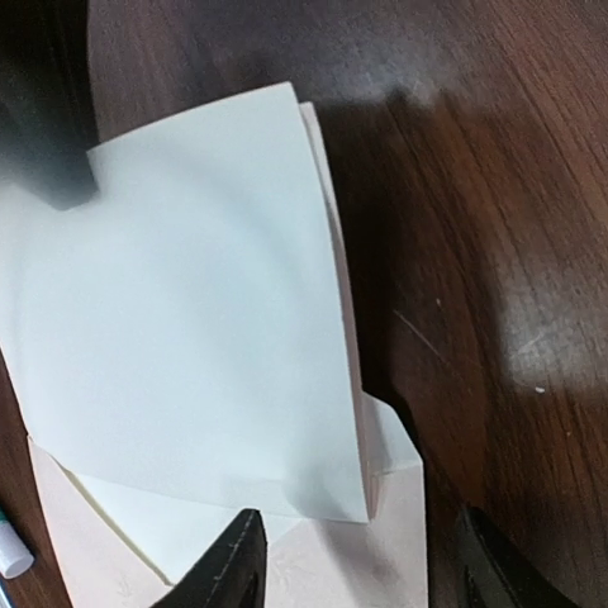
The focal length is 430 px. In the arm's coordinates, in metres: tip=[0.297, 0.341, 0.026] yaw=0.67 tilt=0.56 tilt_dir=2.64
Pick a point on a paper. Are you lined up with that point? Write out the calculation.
Paper: at (167, 313)
Spot straight below the gripper: (372, 511)
Offset right in the picture ≈ -0.053 m
Offset up in the picture ≈ 0.054 m
Picture right, in the arm's axes = (cos(yaw), sin(yaw)) = (cos(0.67), sin(0.67)) = (0.784, 0.621)
Picture up, in the arm's axes = (-sin(yaw), cos(yaw)) = (-0.621, 0.784)
Move = offset right * picture right + offset up * picture up = -0.053 * (0.784, 0.621) + 0.054 * (-0.621, 0.784) = (-0.075, 0.009) m
New position = tip + move = (0.297, 0.341) + (-0.075, 0.009) = (0.222, 0.350) m
Length of the move = sqrt((-0.075)^2 + 0.009^2) = 0.076 m
Lined up (within 0.02 m)? 0.076 >= 0.02, so no
